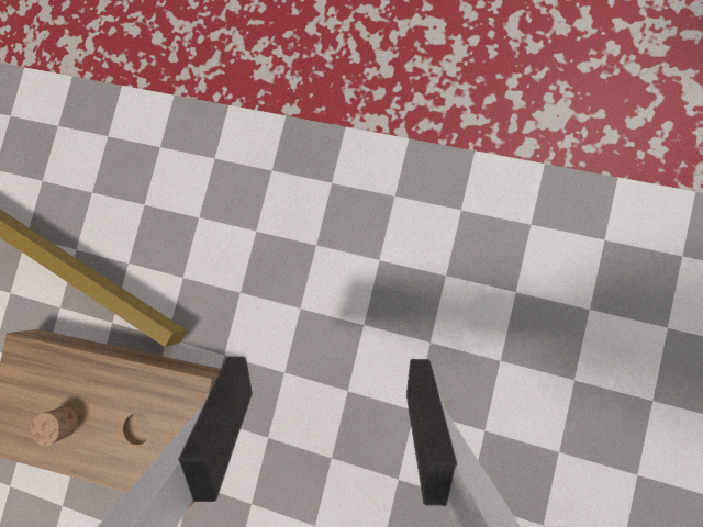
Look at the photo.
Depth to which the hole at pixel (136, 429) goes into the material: 3 mm
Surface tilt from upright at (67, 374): 90°
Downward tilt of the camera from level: 82°
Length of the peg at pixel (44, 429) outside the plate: 11 mm
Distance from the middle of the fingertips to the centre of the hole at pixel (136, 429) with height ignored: 115 mm
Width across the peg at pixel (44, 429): 16 mm
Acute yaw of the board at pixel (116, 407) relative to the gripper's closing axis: 9°
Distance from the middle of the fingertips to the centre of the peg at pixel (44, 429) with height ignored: 156 mm
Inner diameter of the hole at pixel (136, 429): 16 mm
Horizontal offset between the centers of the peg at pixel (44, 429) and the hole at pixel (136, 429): 43 mm
